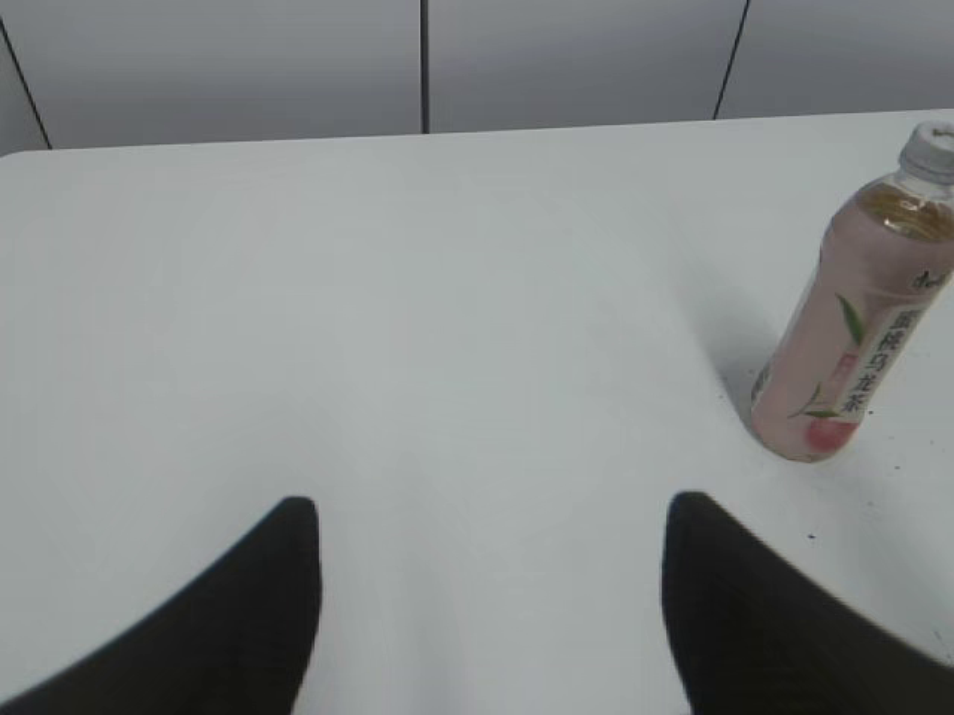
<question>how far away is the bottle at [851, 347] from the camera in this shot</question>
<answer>That's 0.398 m.</answer>
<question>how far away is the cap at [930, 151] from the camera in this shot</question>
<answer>That's 0.341 m.</answer>
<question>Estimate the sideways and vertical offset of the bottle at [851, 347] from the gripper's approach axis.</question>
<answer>It's 0.197 m to the right and 0.074 m down in the gripper's frame.</answer>
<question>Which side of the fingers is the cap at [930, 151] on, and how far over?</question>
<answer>Should be 0.205 m to the right.</answer>
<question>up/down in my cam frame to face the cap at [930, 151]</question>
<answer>Shift up.</answer>
